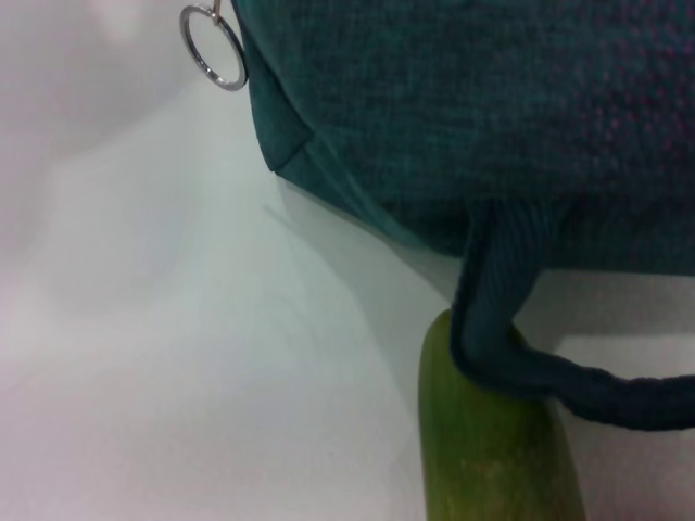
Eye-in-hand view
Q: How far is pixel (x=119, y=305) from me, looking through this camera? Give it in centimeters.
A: ~23.5 centimeters
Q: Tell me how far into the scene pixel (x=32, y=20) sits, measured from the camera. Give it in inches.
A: ~11.4 inches
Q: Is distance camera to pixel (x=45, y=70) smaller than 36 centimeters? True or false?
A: true
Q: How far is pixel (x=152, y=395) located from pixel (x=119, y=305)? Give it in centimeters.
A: ~3.6 centimeters
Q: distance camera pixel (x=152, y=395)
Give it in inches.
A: ~8.8 inches
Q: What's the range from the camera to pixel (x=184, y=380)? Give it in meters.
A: ~0.225 meters
